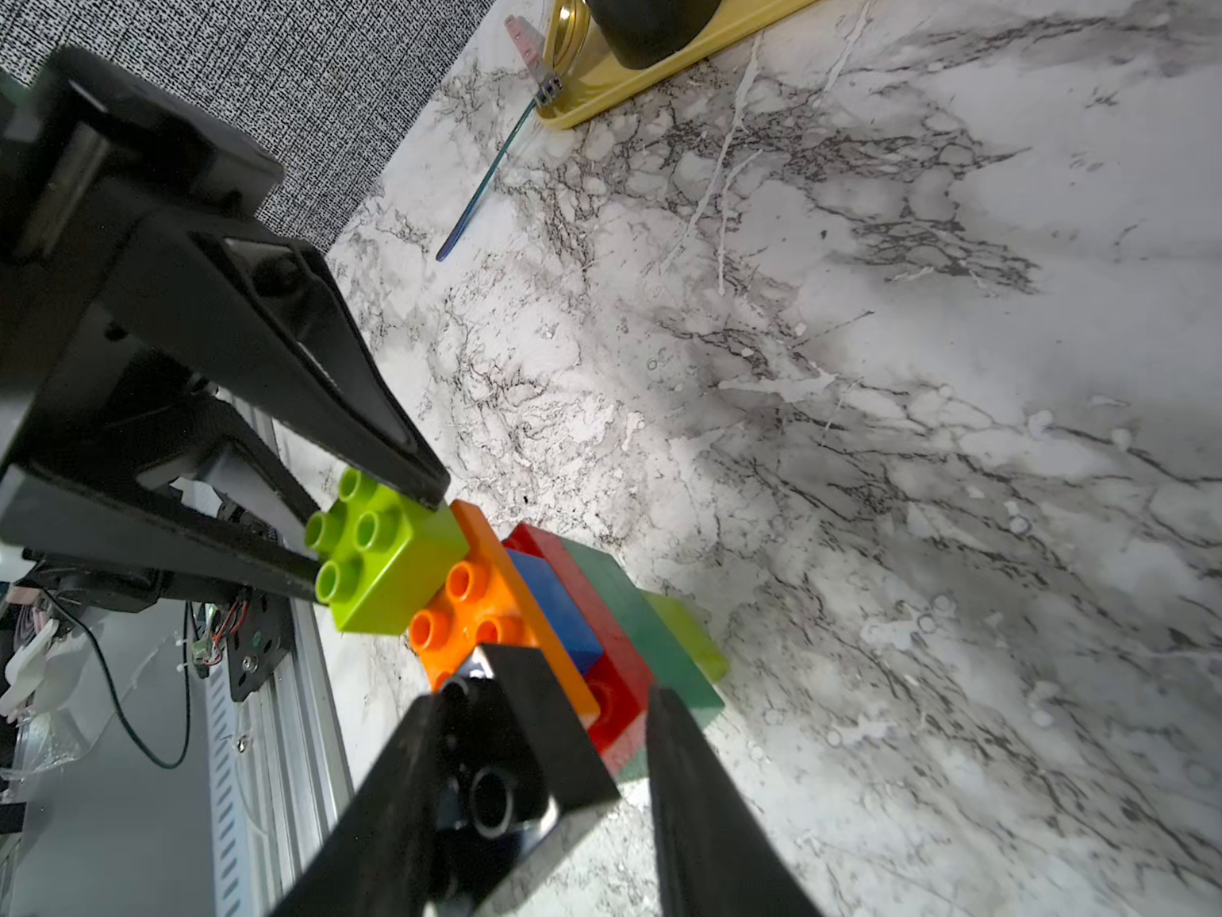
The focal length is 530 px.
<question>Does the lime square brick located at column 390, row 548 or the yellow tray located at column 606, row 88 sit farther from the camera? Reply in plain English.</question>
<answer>Comparing how far the lime square brick located at column 390, row 548 and the yellow tray located at column 606, row 88 are from the camera, the farther is the yellow tray.</answer>
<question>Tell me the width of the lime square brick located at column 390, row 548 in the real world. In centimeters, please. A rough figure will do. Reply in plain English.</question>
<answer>The span of the lime square brick located at column 390, row 548 from edge to edge is 3 centimeters.</answer>
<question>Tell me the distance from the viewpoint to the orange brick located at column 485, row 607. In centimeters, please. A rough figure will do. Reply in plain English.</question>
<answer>The distance between the lens and the orange brick located at column 485, row 607 is 13 centimeters.</answer>
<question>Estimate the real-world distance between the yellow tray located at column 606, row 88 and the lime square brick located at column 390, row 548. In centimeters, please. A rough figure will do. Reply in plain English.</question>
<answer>Measured in 3D, the distance from the yellow tray located at column 606, row 88 to the lime square brick located at column 390, row 548 is 34 centimeters.</answer>
